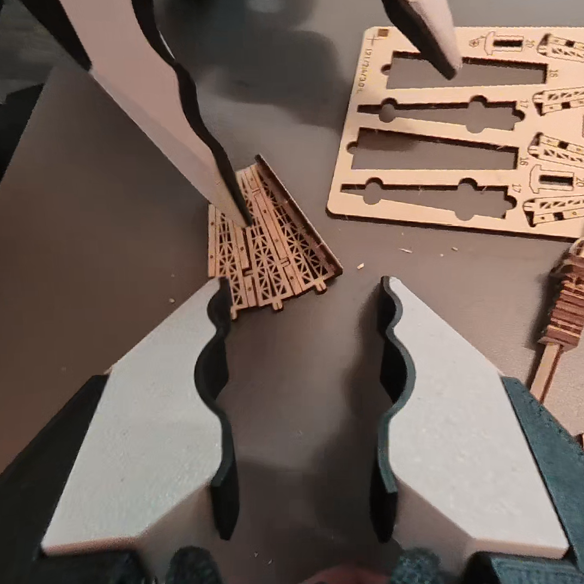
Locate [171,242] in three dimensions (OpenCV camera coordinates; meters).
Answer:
(-0.048, -0.019, 0.179)

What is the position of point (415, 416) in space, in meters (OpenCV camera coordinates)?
(0.023, 0.023, 0.080)

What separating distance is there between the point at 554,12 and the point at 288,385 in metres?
0.183

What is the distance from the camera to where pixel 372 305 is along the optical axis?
15.4 centimetres

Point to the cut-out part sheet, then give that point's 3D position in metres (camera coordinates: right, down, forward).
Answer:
[575,148], at (0.101, -0.050, 0.157)

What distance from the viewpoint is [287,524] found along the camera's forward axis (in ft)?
0.439

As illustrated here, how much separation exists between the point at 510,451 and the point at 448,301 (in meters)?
0.082

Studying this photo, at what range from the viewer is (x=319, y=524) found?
13.2 cm

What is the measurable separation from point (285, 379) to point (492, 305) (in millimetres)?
75

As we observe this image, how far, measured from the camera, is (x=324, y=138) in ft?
0.599

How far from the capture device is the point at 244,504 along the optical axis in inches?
5.45

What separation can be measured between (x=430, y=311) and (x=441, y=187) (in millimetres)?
71

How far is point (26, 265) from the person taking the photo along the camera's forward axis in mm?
189

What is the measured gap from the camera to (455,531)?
6.1 centimetres

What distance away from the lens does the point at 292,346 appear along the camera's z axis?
0.506ft
